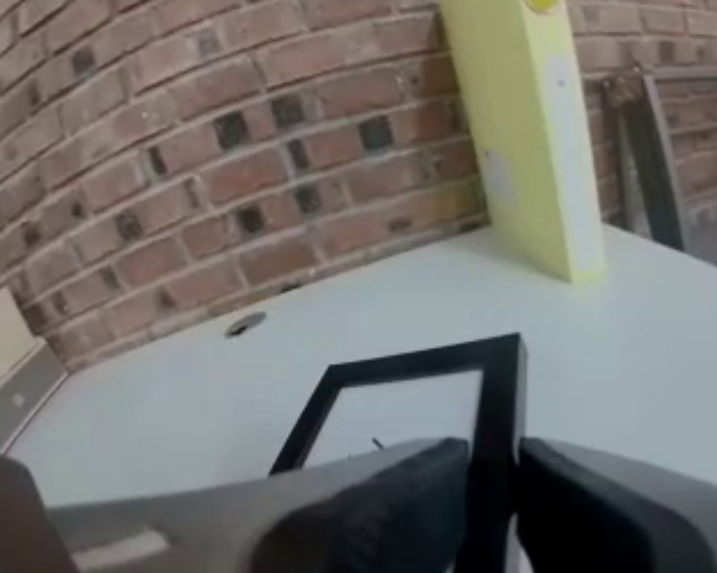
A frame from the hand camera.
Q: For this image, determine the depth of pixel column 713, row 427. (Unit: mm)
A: Depth: 106 mm.
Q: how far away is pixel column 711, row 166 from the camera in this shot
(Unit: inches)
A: That's 16.9 in.
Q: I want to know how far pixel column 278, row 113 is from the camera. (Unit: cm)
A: Maybe 43.9 cm.
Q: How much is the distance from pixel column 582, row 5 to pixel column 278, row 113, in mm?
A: approx 477 mm
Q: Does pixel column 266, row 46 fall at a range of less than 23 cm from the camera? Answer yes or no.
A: no
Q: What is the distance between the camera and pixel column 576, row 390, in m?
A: Roughly 0.175 m from the viewpoint.
